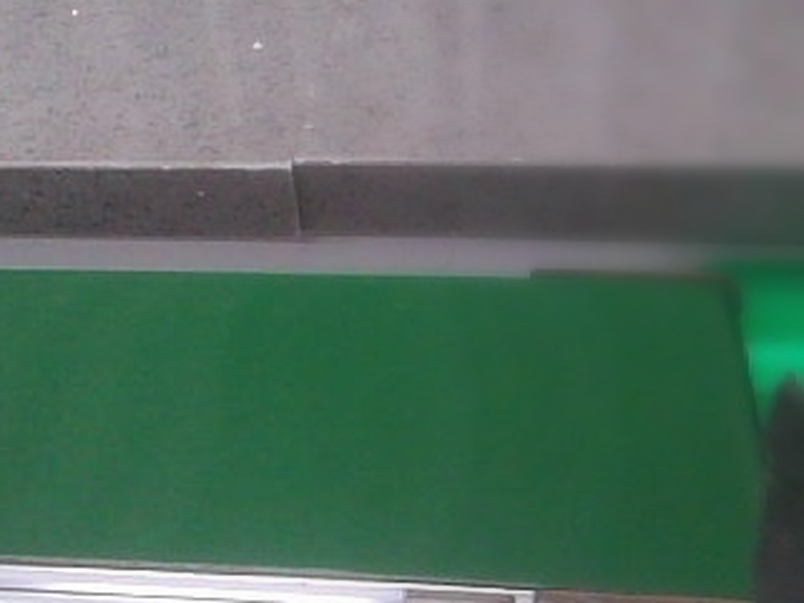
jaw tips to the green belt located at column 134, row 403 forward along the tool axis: 301 millimeters
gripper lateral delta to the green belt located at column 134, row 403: left 76 millimeters
